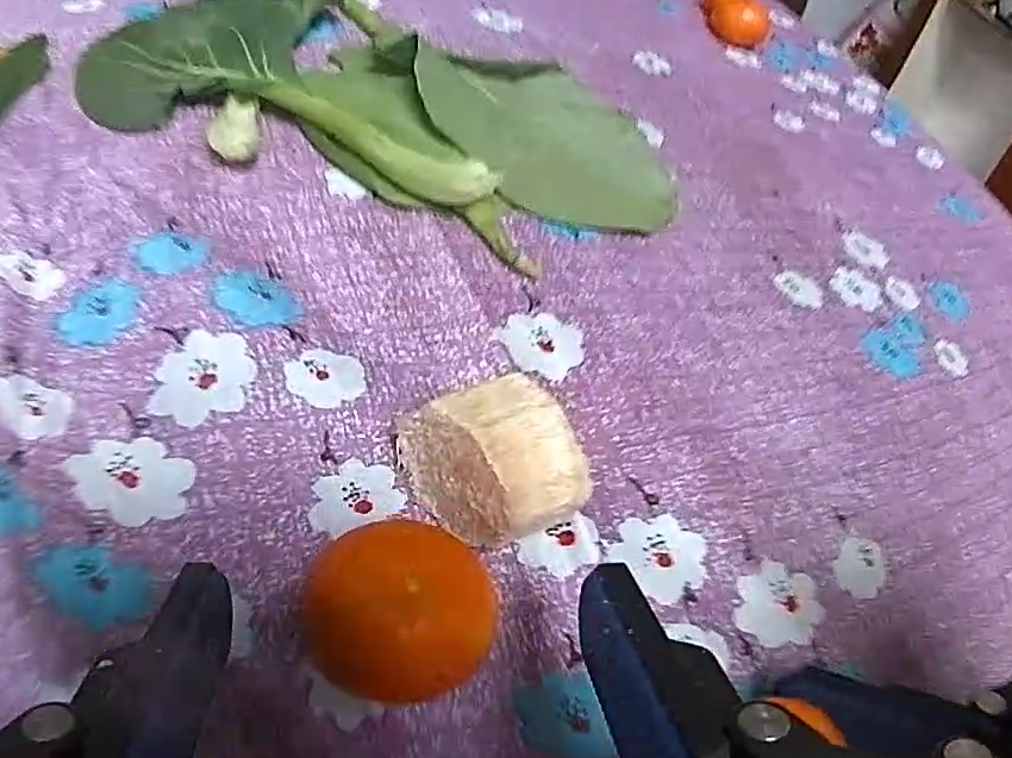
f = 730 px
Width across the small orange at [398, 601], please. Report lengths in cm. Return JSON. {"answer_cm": 3}
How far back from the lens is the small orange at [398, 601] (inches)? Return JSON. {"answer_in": 5}
